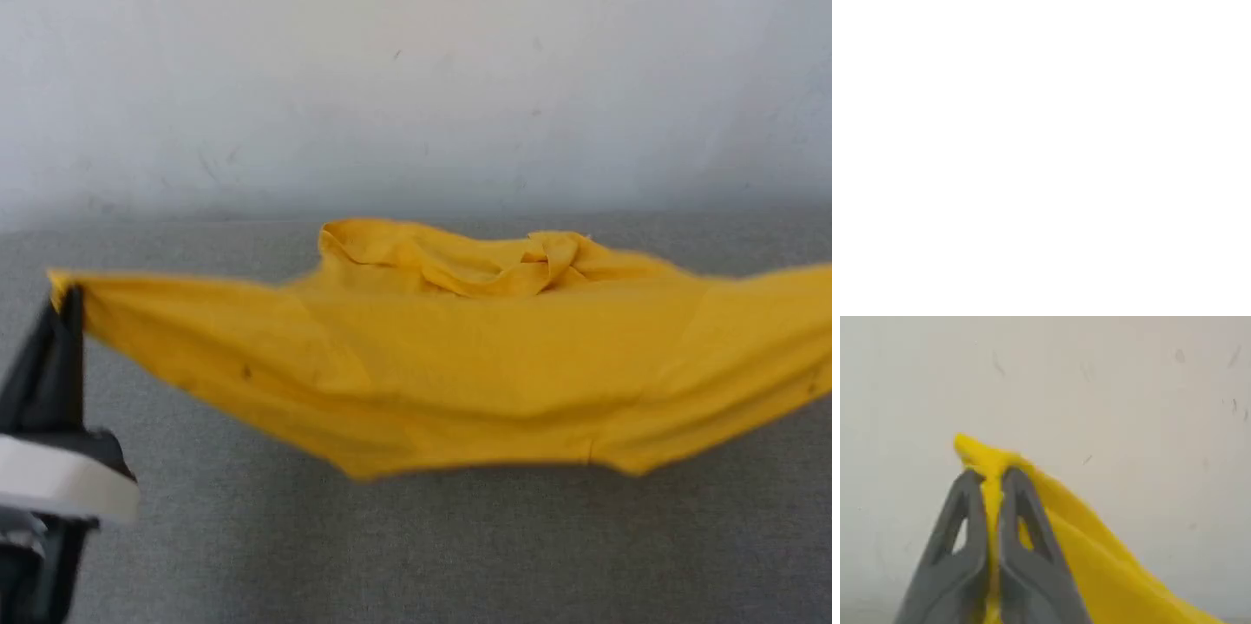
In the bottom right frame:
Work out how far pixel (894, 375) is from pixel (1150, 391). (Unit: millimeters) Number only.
283

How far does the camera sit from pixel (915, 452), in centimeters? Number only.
57.7

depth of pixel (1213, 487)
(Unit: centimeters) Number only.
65.5

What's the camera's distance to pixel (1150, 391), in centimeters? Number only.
58.6

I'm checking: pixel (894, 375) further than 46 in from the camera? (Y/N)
N

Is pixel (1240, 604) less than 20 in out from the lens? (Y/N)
N

